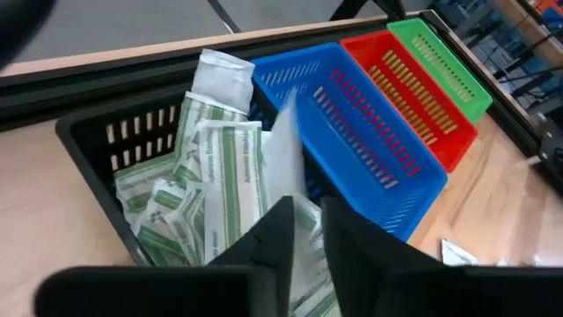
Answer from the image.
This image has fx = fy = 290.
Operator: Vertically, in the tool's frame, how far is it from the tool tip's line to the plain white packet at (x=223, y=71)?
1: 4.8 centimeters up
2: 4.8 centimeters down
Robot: 1: 4.8 centimeters up
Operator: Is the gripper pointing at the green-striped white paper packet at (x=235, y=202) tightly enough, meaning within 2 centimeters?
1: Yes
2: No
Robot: 2: No
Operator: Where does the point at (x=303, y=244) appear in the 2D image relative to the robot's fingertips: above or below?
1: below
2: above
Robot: 1: below
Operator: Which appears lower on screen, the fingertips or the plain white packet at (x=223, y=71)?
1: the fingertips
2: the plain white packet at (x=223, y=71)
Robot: 1: the fingertips
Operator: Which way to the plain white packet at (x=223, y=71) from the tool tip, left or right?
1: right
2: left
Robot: 2: left
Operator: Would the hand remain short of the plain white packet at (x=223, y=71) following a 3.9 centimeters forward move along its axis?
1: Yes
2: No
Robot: 1: Yes
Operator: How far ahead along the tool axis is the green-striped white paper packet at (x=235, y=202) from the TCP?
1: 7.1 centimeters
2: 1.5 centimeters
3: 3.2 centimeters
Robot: 3: 3.2 centimeters
